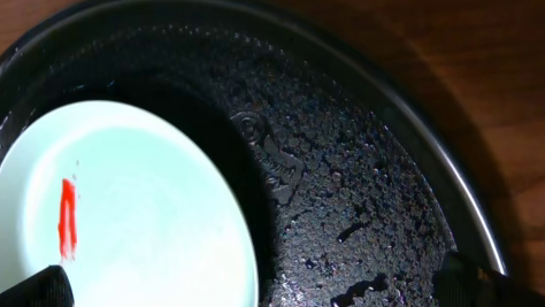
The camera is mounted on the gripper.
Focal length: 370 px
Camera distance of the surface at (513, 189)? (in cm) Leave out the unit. 16.6
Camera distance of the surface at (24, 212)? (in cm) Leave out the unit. 23.1
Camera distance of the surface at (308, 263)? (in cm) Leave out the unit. 19.2
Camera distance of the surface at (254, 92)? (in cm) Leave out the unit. 19.2
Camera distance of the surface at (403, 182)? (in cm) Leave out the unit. 17.6
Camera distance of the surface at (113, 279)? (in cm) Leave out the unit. 22.4
